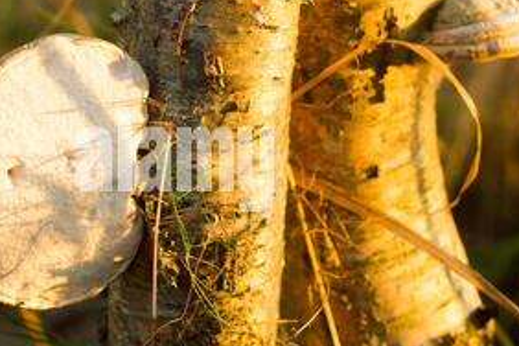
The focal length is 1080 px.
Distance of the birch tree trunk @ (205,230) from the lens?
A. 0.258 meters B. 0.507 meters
B. 0.507 meters
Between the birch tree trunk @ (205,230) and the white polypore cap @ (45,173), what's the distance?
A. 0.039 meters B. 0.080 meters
B. 0.080 meters
